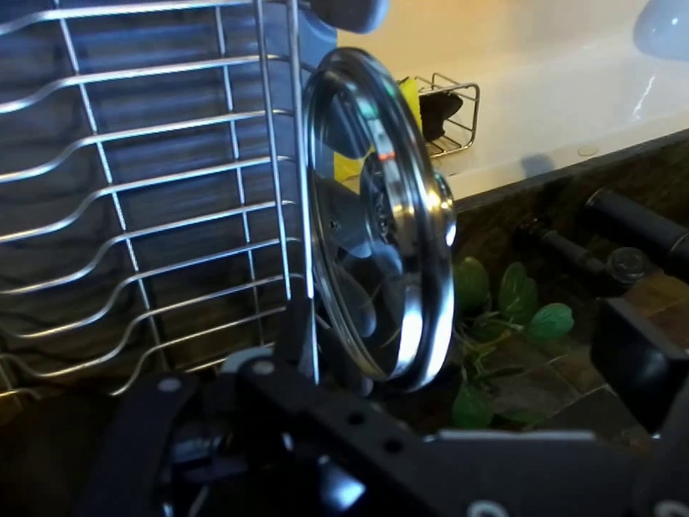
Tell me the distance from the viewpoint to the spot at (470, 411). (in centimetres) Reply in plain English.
From where the picture was taken, the spot at (470, 411) is about 43.0 centimetres away.
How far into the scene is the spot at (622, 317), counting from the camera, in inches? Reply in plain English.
The camera sees the spot at (622, 317) at a depth of 5.7 inches.
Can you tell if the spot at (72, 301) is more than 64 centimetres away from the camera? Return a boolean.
false
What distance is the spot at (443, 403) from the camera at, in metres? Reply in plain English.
The spot at (443, 403) sits 0.462 metres from the camera.
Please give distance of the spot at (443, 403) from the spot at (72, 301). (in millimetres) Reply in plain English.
The direct distance between the spot at (443, 403) and the spot at (72, 301) works out to 306 millimetres.
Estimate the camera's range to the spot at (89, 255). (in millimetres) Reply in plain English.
The spot at (89, 255) appears at a camera distance of 321 millimetres.
